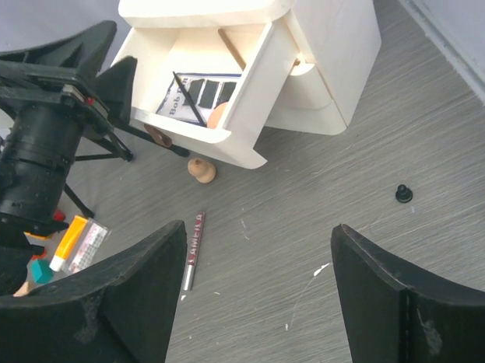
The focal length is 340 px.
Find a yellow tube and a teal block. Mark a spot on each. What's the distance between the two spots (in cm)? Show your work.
Yellow tube: at (79, 221), depth: about 71.1 cm
Teal block: at (42, 273), depth: about 68.8 cm
Difference across the image: about 12.4 cm
Depth difference = 71.1 - 68.8 = 2.3 cm
Distance = sqrt(difference across the image^2 + depth difference^2) = sqrt(12.4^2 + 2.3^2) = 12.6 cm
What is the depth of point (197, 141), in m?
0.348
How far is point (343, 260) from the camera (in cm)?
12.8
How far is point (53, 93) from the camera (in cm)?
30.3
